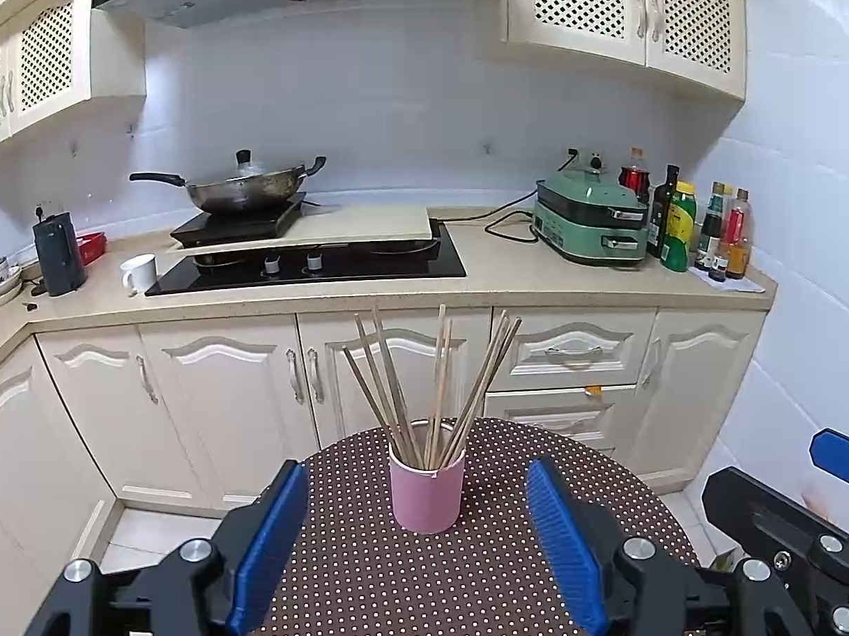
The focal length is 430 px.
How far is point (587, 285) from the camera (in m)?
0.856
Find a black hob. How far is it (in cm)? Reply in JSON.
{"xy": [432, 258], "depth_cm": 97.3}
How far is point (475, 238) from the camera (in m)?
1.111
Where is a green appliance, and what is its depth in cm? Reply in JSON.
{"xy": [587, 216], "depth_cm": 89.7}
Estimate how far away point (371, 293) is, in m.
0.819
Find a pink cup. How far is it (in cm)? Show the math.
Location: (424, 497)
Opposite edges: (391, 488), (460, 493)
Apparent size = sqrt((460 - 391)^2 + (493 - 488)^2) = 69 px
Actual size ≈ 7.3 cm
Depth = focal length * actual size / apparent size = 430 * 7.3 / 69 = 45.5 cm
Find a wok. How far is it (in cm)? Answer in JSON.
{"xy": [249, 188], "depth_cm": 87.5}
